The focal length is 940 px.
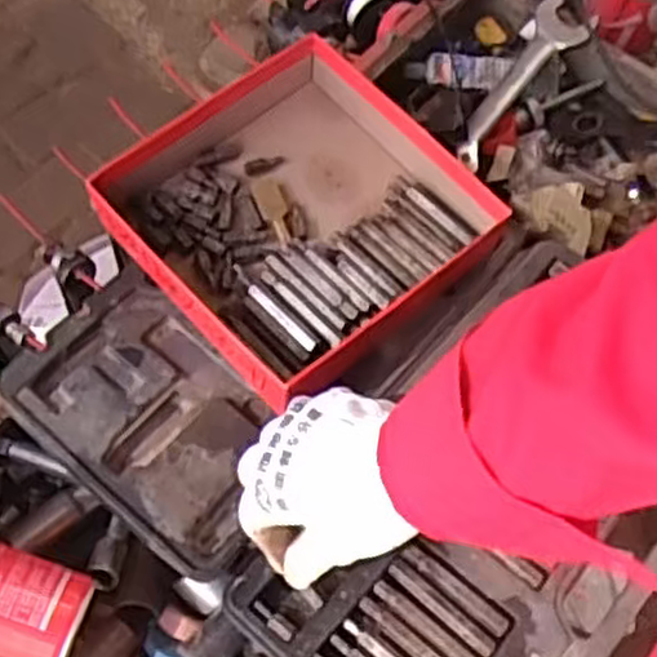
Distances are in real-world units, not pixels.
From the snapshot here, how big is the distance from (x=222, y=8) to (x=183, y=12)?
67 millimetres

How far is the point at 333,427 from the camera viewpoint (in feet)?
1.623

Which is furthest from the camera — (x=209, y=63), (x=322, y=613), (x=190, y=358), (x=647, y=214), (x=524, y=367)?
(x=209, y=63)

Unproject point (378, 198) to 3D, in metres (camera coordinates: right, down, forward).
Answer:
(0.036, -0.093, 0.668)

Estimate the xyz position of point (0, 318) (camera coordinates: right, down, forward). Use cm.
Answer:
(-23.7, -0.8, 68.8)

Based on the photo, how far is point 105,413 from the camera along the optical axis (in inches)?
23.70

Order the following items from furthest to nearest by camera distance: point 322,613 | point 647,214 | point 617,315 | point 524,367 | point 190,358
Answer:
point 647,214 > point 190,358 > point 322,613 > point 524,367 > point 617,315

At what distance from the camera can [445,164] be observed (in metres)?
0.639

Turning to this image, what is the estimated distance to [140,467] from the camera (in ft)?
1.926

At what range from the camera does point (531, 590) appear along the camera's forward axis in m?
0.543

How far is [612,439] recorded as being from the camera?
15.22 inches

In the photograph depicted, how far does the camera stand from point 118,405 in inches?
23.93

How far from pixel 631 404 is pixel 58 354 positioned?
382 millimetres

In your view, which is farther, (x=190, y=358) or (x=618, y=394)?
(x=190, y=358)

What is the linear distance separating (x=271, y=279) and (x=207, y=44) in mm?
1075

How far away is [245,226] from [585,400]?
324mm

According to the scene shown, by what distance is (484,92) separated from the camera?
31.15 inches

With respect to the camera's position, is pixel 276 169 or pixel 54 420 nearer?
pixel 54 420

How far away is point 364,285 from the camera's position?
0.626 m

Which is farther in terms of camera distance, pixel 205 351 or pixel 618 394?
pixel 205 351

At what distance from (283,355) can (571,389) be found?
249 millimetres

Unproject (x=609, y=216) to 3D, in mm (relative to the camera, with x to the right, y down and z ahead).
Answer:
(226, -90, 748)

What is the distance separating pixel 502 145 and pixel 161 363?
1.084 ft
